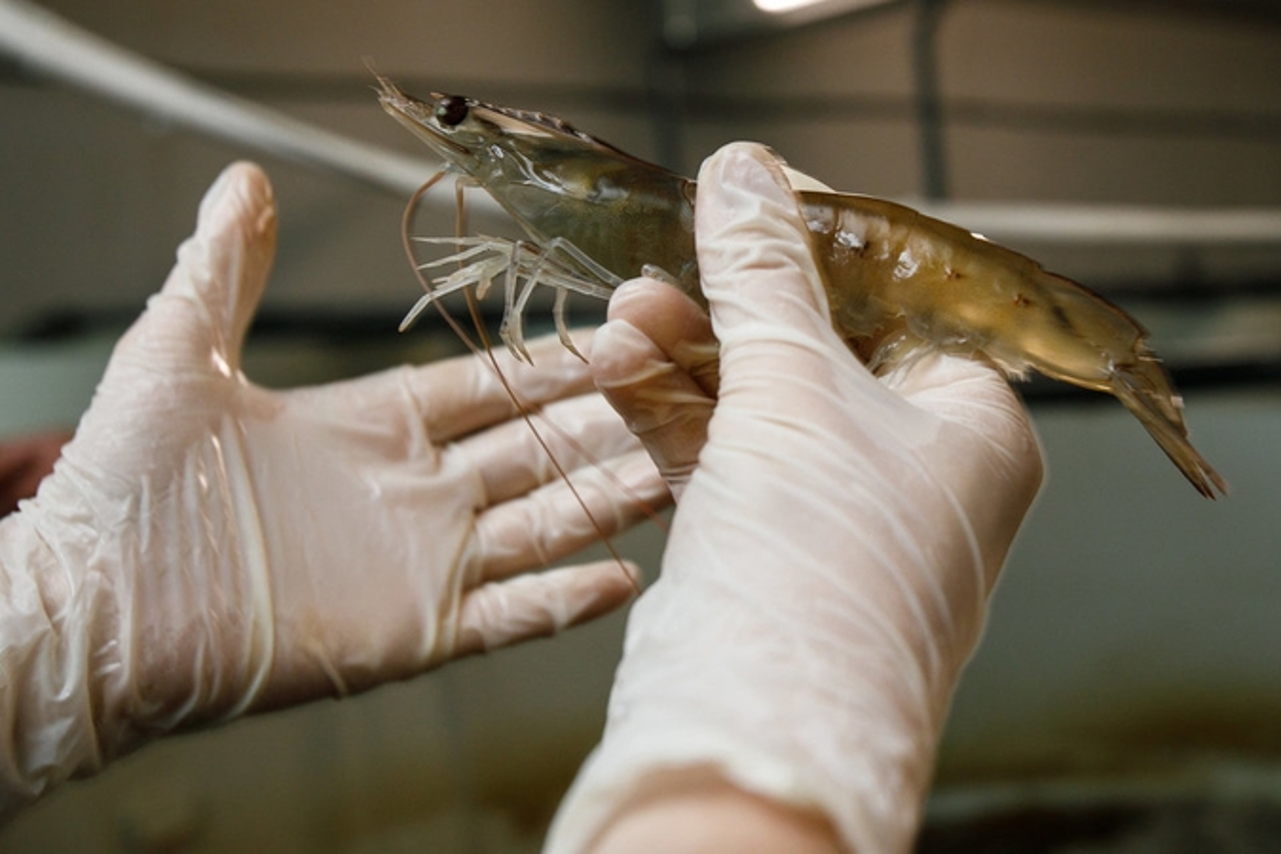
<question>Which object lies further away from the lens, the spot at x=877, y=488 or the shrimp @ x=847, y=238? Use a full sentence.</question>
<answer>Comparing how far the spot at x=877, y=488 and the shrimp @ x=847, y=238 are from the camera, the farther is the shrimp @ x=847, y=238.</answer>
<question>In terms of depth, which comes first from the camera: the spot at x=779, y=593 or the spot at x=276, y=596? Use a full sentence.</question>
<answer>Comparing the spot at x=779, y=593 with the spot at x=276, y=596, the nearer to the camera is the spot at x=779, y=593.</answer>
<question>What is the depth value of the spot at x=879, y=484? Roughly is fine. Use a full sentence.</question>
<answer>The spot at x=879, y=484 sits 21 centimeters from the camera.</answer>
<question>Distance, the shrimp @ x=847, y=238 to the spot at x=879, y=484? Roughly is fine. Use a full sentence.</question>
<answer>Between the shrimp @ x=847, y=238 and the spot at x=879, y=484, the distance is 6 centimeters.</answer>
